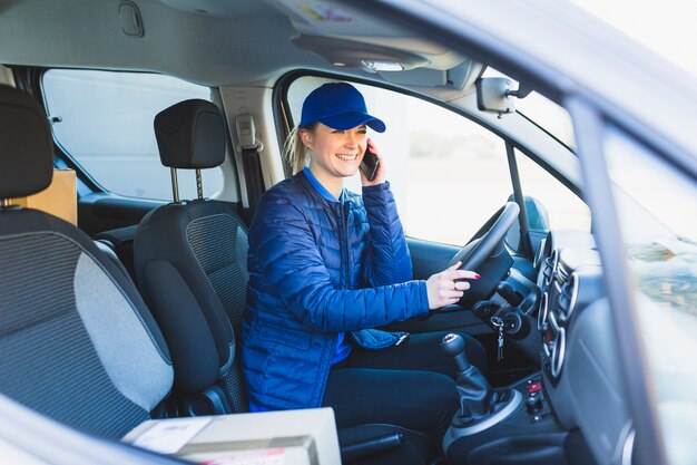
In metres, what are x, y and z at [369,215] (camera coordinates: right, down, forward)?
(0.06, -0.05, 2.04)

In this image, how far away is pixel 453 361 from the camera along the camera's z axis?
163 centimetres

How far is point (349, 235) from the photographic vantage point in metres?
1.92

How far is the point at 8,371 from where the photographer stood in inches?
47.8

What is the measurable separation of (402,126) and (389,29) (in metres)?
2.42

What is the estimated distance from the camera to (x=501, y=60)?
72cm

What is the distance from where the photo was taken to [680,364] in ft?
2.48

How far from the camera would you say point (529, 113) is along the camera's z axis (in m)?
2.10

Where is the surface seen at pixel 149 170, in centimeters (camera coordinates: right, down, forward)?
(-131, -41, 437)

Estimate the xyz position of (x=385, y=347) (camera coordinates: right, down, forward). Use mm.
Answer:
(119, 367, 2121)

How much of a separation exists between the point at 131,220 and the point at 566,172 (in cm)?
239

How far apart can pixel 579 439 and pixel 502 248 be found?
75 centimetres

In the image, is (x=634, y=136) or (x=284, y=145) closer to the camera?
(x=634, y=136)

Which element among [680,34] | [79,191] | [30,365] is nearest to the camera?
[680,34]

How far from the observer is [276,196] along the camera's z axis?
5.95 ft

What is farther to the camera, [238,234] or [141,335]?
[238,234]

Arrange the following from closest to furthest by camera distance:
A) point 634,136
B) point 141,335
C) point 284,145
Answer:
point 634,136 < point 141,335 < point 284,145

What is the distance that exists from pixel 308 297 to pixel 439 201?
2.03 meters

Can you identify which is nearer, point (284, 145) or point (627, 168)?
point (627, 168)

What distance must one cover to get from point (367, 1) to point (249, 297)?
133 cm

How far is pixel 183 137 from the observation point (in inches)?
87.7

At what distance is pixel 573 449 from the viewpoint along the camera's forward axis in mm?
1314

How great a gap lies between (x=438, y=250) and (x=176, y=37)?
4.83 ft
